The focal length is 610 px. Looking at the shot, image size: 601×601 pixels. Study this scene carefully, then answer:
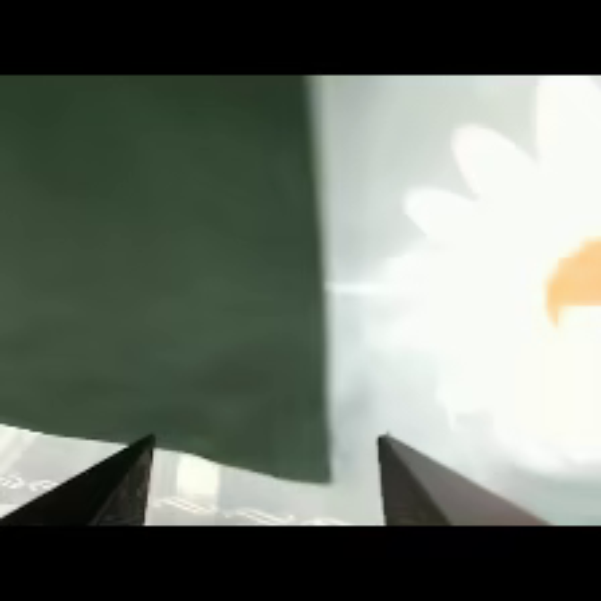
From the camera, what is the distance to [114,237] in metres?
0.200

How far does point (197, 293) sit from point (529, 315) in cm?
10.1

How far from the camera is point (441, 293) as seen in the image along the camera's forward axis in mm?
175

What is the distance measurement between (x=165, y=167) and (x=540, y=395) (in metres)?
0.130

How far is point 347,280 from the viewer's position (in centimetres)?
18.3

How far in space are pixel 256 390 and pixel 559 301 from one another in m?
0.103

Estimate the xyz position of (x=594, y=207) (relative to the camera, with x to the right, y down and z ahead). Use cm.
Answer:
(8.1, -3.1, 14.9)

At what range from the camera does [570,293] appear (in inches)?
6.41

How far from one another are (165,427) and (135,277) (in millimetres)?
72

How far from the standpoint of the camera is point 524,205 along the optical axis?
15.4cm

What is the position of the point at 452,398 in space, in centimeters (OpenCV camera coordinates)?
(6.1, 2.0, 19.5)

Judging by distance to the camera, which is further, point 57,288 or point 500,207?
point 57,288

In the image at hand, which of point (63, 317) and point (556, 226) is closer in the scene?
point (556, 226)

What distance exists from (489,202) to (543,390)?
6.2 cm

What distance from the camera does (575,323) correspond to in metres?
0.167

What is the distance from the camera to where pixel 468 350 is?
182 millimetres

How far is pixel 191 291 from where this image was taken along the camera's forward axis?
0.203 meters

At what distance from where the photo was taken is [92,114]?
178 mm

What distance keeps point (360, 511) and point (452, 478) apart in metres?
0.093

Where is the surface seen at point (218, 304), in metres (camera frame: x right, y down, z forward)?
(-0.014, -0.010, 0.203)
